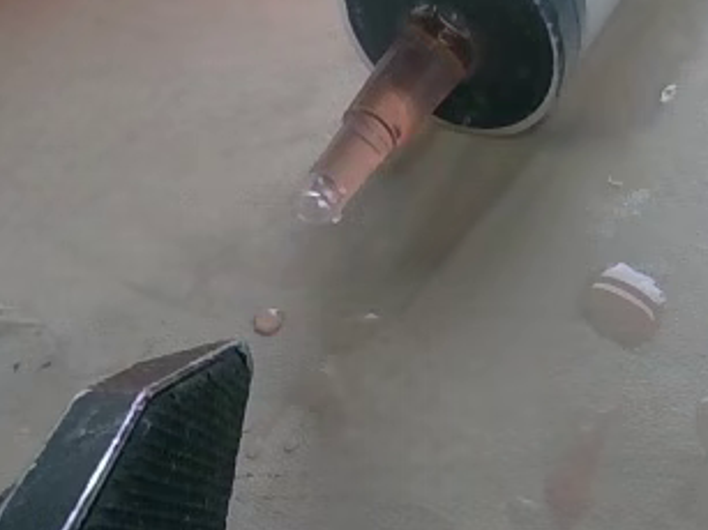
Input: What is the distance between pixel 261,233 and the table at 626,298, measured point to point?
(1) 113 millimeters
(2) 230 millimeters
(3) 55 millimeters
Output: (3)
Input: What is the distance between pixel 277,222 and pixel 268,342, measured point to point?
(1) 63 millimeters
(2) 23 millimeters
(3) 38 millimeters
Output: (2)
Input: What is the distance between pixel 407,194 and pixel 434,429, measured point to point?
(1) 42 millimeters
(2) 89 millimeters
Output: (1)
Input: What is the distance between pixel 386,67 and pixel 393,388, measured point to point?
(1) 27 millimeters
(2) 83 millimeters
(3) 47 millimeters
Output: (3)
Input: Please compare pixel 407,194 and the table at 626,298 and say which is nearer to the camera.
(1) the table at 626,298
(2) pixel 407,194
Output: (1)
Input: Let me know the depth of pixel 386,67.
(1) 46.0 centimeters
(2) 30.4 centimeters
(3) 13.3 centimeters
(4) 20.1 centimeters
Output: (3)
